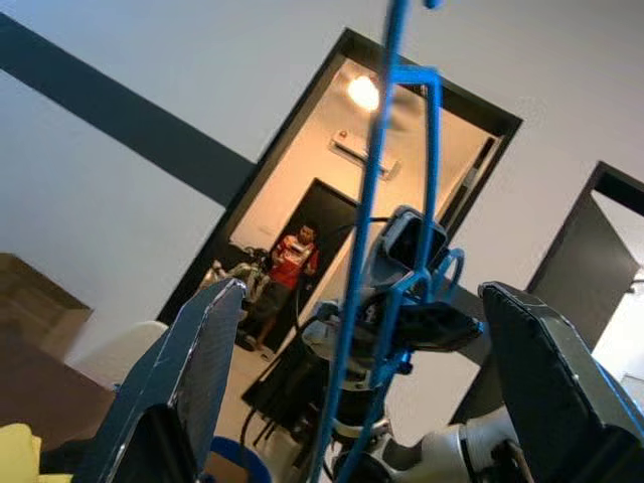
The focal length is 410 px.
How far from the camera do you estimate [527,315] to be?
0.087m

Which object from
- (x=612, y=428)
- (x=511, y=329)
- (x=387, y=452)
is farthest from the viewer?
(x=387, y=452)

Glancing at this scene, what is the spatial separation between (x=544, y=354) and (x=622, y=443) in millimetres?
19

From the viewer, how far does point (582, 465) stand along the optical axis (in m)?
0.068

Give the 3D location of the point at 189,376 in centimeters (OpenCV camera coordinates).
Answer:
(-2.4, 2.4, 7.3)

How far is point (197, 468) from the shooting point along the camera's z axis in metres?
0.075

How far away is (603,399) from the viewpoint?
6.7 cm

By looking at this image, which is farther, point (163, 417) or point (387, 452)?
point (387, 452)

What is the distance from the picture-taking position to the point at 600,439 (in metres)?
0.065

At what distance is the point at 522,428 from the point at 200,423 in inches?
2.57

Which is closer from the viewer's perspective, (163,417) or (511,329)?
(163,417)

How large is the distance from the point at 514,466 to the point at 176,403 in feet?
1.153

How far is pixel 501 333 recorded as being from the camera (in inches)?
3.85

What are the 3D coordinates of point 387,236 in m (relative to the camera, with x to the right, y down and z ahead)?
(0.047, -0.003, 0.311)

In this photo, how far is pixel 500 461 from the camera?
0.336m

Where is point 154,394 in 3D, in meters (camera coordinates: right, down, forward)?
(-0.028, 0.025, 0.066)

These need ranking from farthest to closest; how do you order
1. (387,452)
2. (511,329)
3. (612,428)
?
(387,452)
(511,329)
(612,428)

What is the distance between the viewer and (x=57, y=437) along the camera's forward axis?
462 mm

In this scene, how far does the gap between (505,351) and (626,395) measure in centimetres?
2.9

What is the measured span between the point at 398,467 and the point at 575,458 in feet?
1.131

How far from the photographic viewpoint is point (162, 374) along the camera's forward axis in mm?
69

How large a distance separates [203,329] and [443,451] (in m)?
0.352
